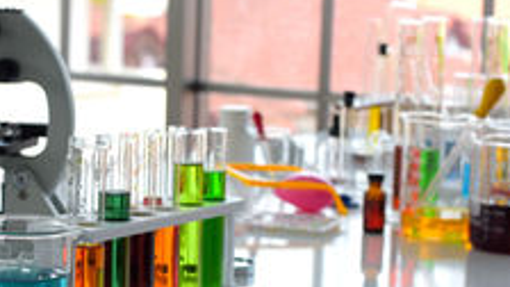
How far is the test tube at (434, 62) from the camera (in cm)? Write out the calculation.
Opposite edges: (436, 15), (436, 109)
True size ≈ 19.0 cm
Size in pixels = 109 - 15 = 94 px
Focal length ≈ 1460 px
Depth = focal length · true size / size in pixels = 1460 · 19.0 / 94 = 295.1 cm
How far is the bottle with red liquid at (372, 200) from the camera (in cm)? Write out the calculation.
Opposite edges: (375, 172), (373, 234)
True size ≈ 10.8 cm
Size in pixels = √((375 - 373)² + (234 - 172)²) = 62 px
Depth = focal length · true size / size in pixels = 1460 · 10.8 / 62 = 254.3 cm
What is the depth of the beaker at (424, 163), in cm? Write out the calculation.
Opposite edges: (435, 115), (435, 242)
True size ≈ 22.2 cm
Size in pixels = 242 - 115 = 127 px
Depth = focal length · true size / size in pixels = 1460 · 22.2 / 127 = 255.2 cm
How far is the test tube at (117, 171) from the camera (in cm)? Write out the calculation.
Opposite edges: (122, 133), (114, 221)
True size ≈ 11.2 cm
Size in pixels = √((122 - 114)² + (221 - 133)²) = 88 px
Depth = focal length · true size / size in pixels = 1460 · 11.2 / 88 = 185.8 cm
